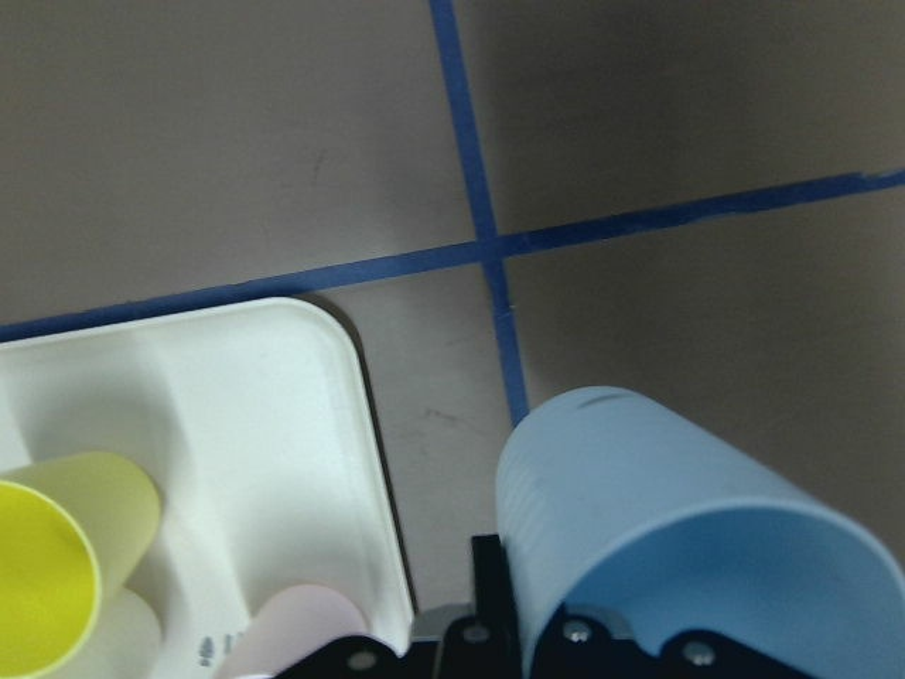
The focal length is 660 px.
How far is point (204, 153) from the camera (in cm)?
29.6
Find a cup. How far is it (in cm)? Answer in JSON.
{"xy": [632, 515], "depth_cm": 12.5}
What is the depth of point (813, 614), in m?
0.16
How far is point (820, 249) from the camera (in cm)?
30.9
